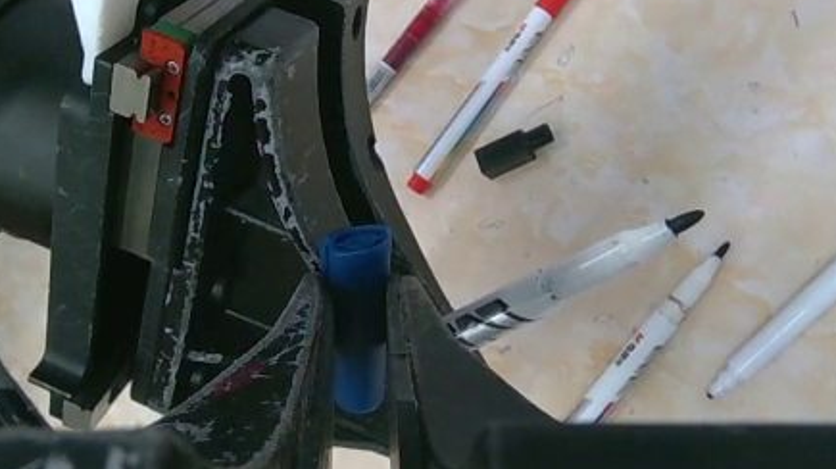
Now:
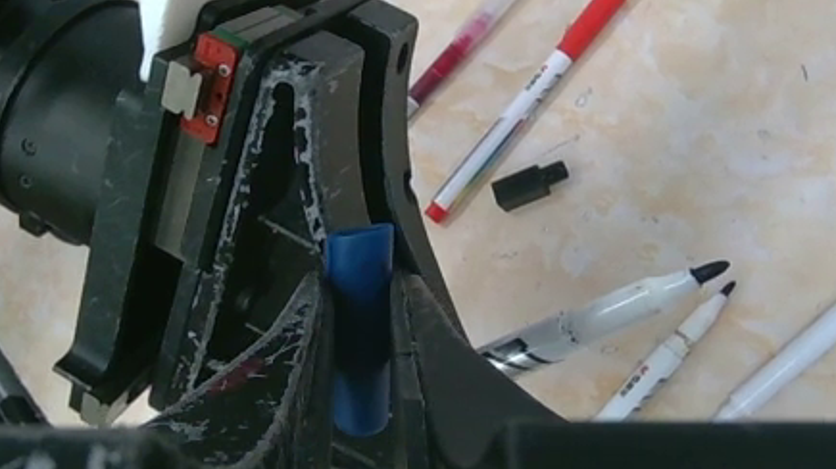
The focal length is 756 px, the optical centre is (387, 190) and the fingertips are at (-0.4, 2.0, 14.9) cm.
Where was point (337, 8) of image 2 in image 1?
out of view
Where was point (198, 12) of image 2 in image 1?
[137, 4]
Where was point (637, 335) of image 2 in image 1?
[625, 298]
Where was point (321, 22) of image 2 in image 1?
out of view
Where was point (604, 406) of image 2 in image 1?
[599, 376]
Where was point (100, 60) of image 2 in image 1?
[35, 54]
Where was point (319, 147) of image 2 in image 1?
[283, 136]
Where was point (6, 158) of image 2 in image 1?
out of view
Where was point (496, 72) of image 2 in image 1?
[474, 32]
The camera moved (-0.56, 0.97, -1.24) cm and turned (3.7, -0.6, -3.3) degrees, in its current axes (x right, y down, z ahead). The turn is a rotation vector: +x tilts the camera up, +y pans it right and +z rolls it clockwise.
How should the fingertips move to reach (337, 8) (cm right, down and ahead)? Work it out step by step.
In image 1: out of view, so can't triangulate
Depth ~ 15.8 cm
Right of the camera = (x - centre x) * depth / focal length = (337 - 387) * 15.8 / 756 = -1.0 cm
Down from the camera = (y - centre y) * depth / focal length = (8 - 190) * 15.8 / 756 = -3.8 cm
Offset = (right, down, depth) - fingertips = (-1.0, -3.8, 15.8) - (-0.4, 2.0, 14.9) = (-0.6, -5.8, 0.9) cm
Between the fingers? no
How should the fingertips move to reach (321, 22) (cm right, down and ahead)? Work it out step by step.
In image 1: out of view, so can't triangulate
Depth ~ 15.0 cm
Right of the camera = (x - centre x) * depth / focal length = (321 - 387) * 15.0 / 756 = -1.3 cm
Down from the camera = (y - centre y) * depth / focal length = (22 - 190) * 15.0 / 756 = -3.3 cm
Offset = (right, down, depth) - fingertips = (-1.3, -3.3, 15.0) - (-0.4, 2.0, 14.9) = (-0.9, -5.3, 0.1) cm
Between the fingers? no
